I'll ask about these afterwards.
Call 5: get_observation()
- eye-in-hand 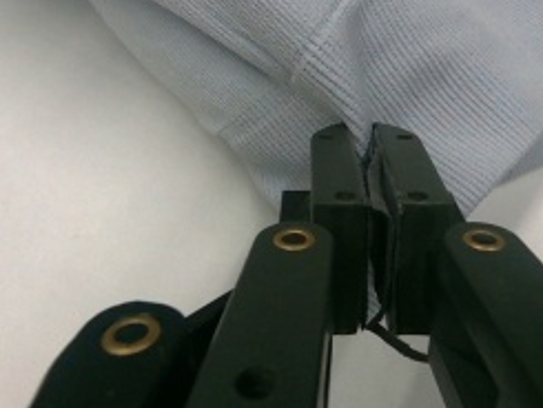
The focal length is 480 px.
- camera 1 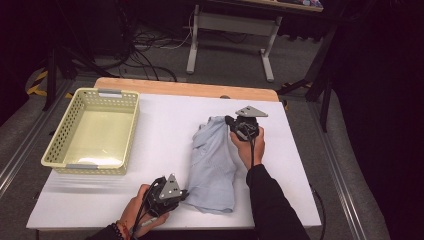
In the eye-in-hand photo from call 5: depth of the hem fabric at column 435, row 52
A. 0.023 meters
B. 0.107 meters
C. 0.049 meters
B
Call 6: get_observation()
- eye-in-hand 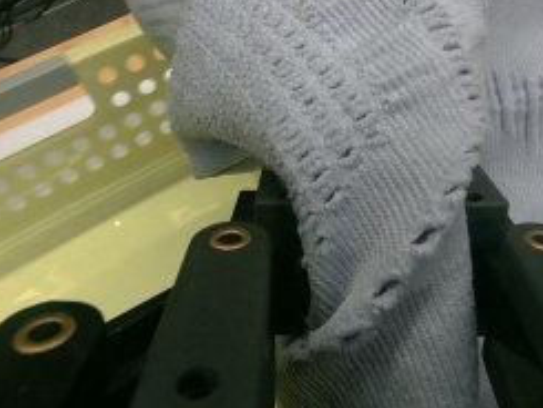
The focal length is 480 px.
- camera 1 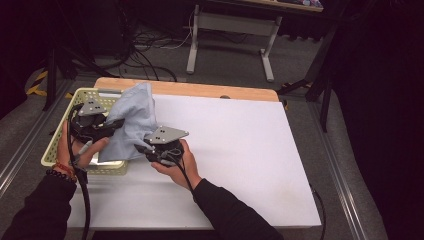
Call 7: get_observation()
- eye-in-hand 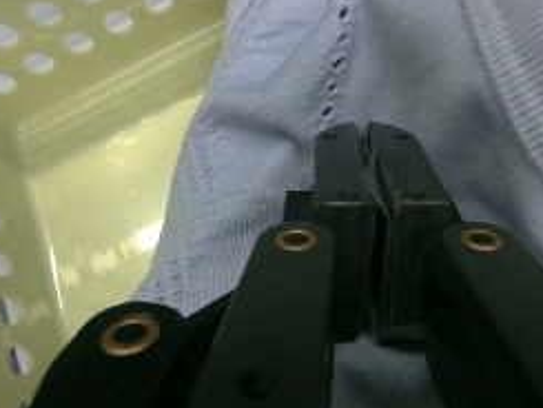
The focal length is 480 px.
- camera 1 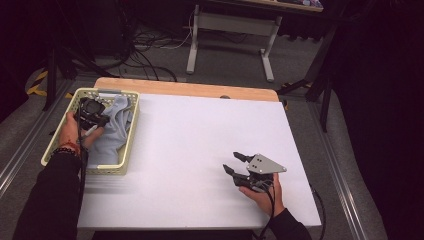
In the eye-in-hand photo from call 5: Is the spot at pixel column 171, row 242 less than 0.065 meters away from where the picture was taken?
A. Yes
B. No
B
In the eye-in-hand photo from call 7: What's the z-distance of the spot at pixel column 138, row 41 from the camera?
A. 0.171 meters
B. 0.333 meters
A
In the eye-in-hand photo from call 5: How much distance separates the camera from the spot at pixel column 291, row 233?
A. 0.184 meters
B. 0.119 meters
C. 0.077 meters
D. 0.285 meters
C
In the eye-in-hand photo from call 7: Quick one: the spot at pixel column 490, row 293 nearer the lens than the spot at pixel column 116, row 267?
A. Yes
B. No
A
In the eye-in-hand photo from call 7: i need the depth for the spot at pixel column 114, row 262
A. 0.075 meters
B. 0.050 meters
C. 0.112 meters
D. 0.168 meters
D
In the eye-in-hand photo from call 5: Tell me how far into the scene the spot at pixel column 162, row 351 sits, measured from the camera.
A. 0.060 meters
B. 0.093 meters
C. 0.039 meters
A
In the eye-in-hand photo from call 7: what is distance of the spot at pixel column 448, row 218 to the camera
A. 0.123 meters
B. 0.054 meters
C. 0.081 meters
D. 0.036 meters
C
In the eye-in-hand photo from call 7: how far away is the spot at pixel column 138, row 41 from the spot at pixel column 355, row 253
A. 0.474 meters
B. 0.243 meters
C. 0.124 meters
C
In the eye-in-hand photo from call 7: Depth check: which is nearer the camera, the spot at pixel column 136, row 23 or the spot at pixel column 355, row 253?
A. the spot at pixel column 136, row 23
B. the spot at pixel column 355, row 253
B
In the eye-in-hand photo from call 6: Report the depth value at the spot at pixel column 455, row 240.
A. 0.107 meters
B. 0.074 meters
B
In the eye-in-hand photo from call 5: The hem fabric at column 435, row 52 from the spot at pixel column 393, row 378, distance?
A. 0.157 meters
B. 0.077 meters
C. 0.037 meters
B
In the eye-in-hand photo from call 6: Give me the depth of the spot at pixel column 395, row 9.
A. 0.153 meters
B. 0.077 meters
B
